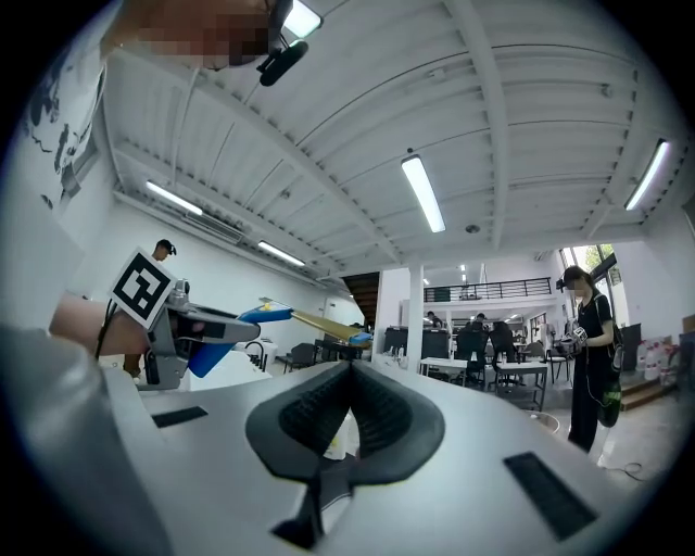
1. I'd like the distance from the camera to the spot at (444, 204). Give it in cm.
215.4 cm
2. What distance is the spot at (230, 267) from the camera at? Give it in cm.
376.6 cm
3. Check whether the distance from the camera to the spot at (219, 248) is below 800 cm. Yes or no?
Yes
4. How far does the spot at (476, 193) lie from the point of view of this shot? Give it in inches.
71.1 in
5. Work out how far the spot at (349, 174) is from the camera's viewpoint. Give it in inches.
76.4 in
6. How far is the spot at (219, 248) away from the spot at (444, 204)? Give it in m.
4.989 m
